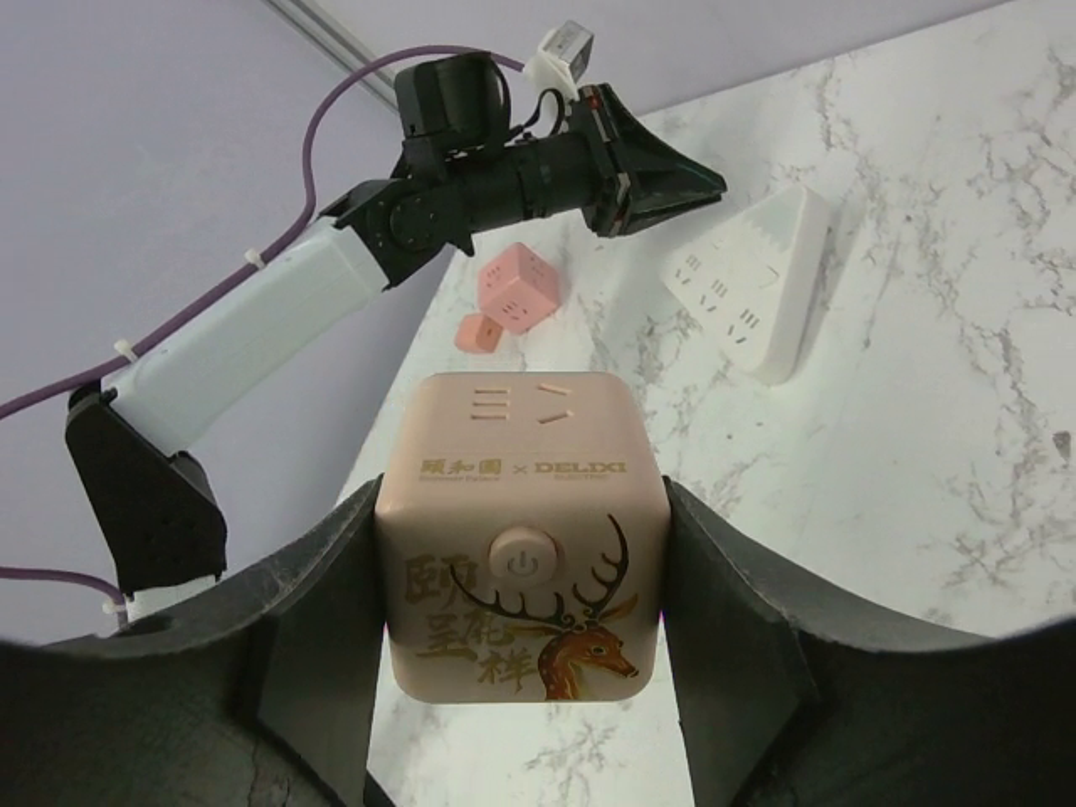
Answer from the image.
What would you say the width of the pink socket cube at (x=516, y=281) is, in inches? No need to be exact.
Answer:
~3 in
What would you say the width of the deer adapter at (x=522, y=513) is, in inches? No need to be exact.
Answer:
~2 in
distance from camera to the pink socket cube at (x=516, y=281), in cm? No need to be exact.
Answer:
~63 cm
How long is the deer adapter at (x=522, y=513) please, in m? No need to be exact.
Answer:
~0.07 m
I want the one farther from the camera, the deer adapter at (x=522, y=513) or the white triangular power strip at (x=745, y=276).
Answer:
the white triangular power strip
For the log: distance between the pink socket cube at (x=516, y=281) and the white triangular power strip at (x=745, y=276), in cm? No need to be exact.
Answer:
~24 cm
